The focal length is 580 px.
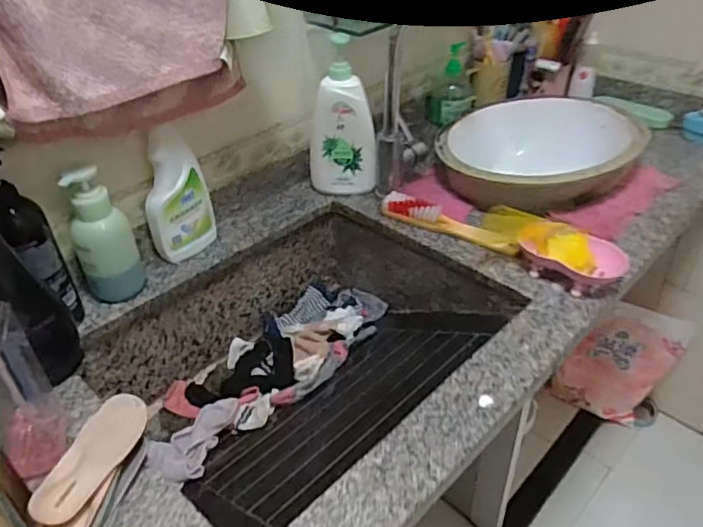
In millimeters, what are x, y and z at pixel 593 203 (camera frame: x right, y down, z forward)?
(415, -103, 1000)

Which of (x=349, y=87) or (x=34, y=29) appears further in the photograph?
(x=349, y=87)

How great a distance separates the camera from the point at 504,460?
1.149 m

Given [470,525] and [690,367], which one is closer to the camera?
[470,525]

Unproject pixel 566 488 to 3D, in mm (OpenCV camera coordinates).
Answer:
(517, 543, 1402)

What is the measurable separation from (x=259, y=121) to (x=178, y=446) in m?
0.521

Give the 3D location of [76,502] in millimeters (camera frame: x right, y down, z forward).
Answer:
(-260, 226, 551)

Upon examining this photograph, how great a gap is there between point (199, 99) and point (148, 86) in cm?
10.1

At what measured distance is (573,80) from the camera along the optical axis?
127.6 centimetres

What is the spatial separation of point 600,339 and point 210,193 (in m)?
1.035

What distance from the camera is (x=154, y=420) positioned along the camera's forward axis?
0.899 metres

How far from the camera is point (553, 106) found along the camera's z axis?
1.135 meters

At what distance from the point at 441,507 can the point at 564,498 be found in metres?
0.300

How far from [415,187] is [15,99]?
0.629 metres

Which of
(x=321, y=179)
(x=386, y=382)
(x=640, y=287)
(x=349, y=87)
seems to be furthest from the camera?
(x=640, y=287)

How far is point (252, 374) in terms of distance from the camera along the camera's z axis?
950 millimetres

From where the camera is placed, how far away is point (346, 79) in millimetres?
930

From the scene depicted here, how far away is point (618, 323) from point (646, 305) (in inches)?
3.24

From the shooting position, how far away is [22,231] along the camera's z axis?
68.7 centimetres

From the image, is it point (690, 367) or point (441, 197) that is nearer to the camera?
point (441, 197)

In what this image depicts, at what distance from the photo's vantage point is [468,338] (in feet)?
2.735

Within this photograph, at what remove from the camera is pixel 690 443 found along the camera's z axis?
151.1 cm

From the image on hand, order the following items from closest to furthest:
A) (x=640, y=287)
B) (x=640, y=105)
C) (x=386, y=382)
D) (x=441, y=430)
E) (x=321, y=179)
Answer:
(x=441, y=430) → (x=386, y=382) → (x=321, y=179) → (x=640, y=105) → (x=640, y=287)
